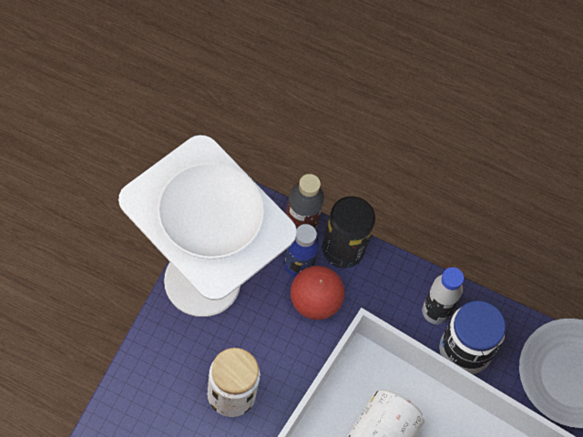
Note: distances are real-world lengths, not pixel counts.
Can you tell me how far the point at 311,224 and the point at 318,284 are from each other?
0.107m

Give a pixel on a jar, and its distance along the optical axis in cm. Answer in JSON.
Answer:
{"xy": [474, 336], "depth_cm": 198.9}

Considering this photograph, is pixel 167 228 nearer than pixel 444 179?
Yes

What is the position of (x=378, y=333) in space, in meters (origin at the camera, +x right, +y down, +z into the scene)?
(0.127, 0.168, 2.051)

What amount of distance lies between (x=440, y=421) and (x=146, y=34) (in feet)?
4.685

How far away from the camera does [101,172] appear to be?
9.846 ft

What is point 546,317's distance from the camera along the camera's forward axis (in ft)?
6.997

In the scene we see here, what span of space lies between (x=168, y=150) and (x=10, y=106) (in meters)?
0.358

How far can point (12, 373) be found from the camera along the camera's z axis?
9.170 ft

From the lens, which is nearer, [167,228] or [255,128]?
[167,228]

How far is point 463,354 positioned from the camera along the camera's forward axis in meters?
2.012

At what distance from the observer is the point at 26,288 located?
113.17 inches

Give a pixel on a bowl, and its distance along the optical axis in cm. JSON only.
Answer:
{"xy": [210, 210], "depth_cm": 189.3}

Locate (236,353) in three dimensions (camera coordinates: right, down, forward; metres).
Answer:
(-0.076, 0.187, 1.947)

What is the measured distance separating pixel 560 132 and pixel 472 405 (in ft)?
4.027

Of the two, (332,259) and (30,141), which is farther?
(30,141)

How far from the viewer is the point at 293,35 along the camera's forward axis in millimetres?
3191

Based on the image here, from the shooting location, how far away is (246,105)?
3.102 metres

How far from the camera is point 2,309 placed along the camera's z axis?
112.20 inches
